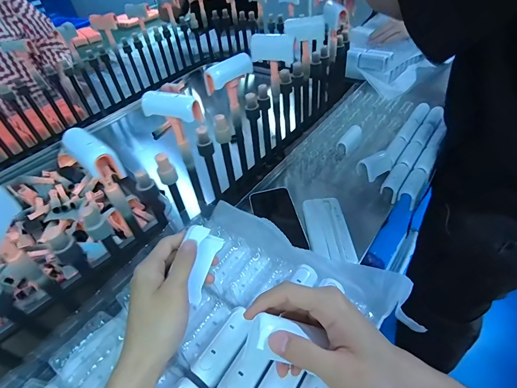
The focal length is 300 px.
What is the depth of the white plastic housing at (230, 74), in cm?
45.5
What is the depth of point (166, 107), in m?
0.371
